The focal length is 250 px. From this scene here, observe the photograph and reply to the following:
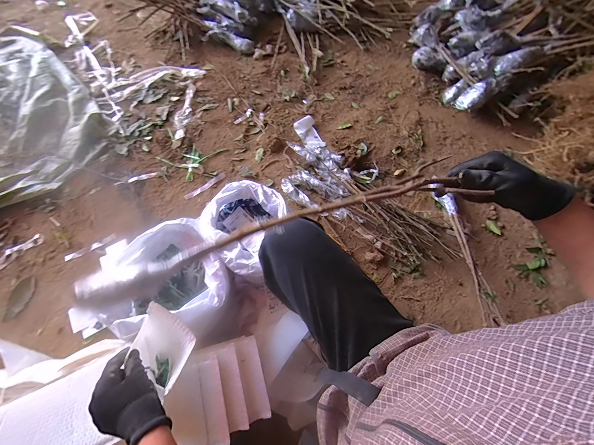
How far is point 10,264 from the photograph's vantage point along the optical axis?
0.85m

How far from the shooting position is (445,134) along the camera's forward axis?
3.432ft

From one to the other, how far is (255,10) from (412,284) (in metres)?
1.35

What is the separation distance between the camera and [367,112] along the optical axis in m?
1.07

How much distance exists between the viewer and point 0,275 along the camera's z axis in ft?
2.73

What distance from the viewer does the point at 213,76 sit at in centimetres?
111.7

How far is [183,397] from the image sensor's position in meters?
0.58

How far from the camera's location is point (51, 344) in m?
0.76

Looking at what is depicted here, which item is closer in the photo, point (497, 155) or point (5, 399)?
point (497, 155)

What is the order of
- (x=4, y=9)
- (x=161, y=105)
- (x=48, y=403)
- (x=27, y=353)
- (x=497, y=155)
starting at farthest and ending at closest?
(x=4, y=9), (x=161, y=105), (x=27, y=353), (x=48, y=403), (x=497, y=155)

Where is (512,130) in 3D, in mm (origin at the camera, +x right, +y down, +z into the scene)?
(880, -375, 1017)

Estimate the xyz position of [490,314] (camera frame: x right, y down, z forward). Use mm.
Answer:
(562, 268, 724)

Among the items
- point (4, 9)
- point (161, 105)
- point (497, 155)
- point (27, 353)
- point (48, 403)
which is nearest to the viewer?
point (497, 155)

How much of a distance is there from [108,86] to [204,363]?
4.003 feet

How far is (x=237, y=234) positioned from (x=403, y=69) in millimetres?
1167

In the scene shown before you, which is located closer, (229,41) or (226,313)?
(226,313)

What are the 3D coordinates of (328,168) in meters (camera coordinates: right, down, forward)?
(0.121, -0.206, 0.946)

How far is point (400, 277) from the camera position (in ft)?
2.81

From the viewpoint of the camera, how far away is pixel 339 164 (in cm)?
94.9

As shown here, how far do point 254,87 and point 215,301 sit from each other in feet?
3.10

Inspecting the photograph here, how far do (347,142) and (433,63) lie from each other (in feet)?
1.67

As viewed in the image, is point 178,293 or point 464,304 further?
point 464,304

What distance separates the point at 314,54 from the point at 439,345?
1.22 m
